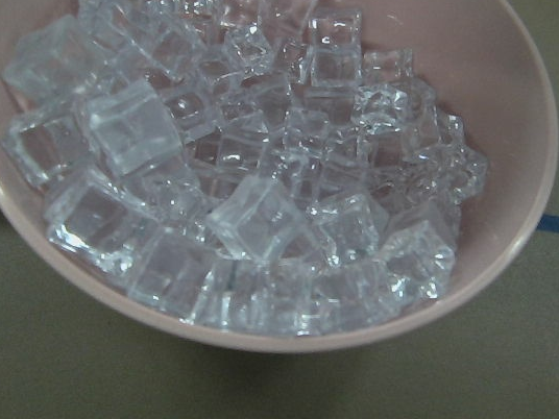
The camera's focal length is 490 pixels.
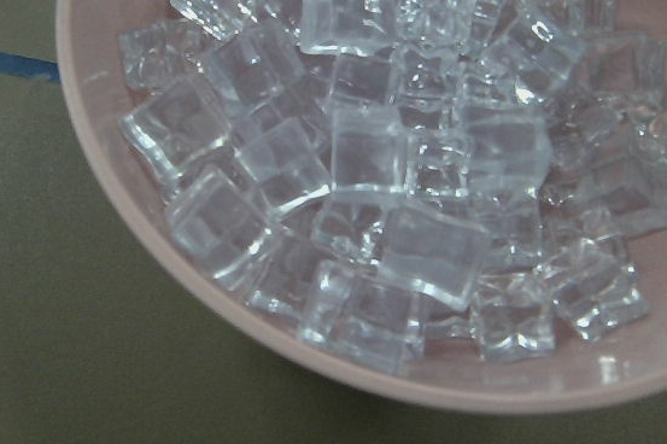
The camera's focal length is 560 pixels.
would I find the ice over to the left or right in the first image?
Left.

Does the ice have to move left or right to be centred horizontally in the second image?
Left.

